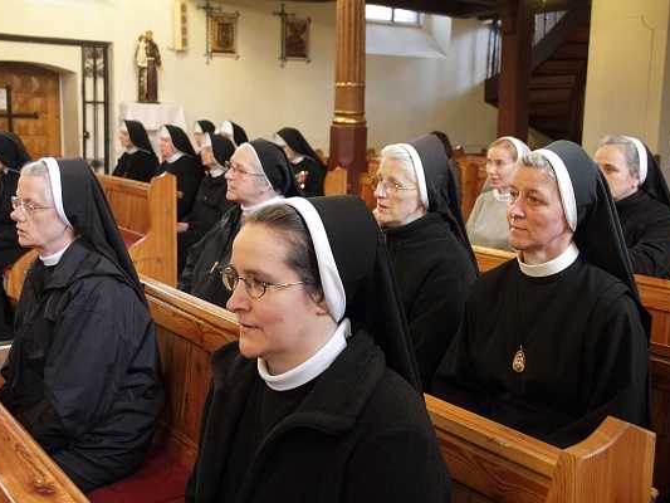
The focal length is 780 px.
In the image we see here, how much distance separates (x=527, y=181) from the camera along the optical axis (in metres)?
2.58

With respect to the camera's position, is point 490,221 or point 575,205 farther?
point 490,221

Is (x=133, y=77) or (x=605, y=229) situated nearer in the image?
(x=605, y=229)

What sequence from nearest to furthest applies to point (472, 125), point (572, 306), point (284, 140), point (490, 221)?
point (572, 306) → point (490, 221) → point (284, 140) → point (472, 125)

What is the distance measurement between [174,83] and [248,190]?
8504 mm

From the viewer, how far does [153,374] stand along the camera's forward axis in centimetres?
274

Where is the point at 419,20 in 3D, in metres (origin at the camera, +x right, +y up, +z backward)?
(1.62, 4.43, -15.06)

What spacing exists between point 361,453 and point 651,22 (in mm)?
9053

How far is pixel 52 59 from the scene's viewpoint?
11.1 m

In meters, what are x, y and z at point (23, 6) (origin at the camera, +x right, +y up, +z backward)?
(-4.33, 3.39, -10.77)

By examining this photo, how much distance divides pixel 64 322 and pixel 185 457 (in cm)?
70

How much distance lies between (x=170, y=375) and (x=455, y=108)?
1311 centimetres

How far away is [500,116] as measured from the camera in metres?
11.4

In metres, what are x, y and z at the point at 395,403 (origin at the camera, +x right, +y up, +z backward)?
(0.12, -0.30, -1.57)

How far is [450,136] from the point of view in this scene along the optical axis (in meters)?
15.4

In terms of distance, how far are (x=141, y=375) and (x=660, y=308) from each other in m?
2.26

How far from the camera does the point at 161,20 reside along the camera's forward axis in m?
11.9

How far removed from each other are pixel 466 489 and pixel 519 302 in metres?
0.89

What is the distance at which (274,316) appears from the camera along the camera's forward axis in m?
1.66

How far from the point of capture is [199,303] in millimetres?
2971

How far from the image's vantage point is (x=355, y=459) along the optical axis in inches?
59.9

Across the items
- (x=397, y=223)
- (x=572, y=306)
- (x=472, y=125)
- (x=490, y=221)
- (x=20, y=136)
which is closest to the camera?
(x=572, y=306)

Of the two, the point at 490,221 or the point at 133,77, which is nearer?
the point at 490,221
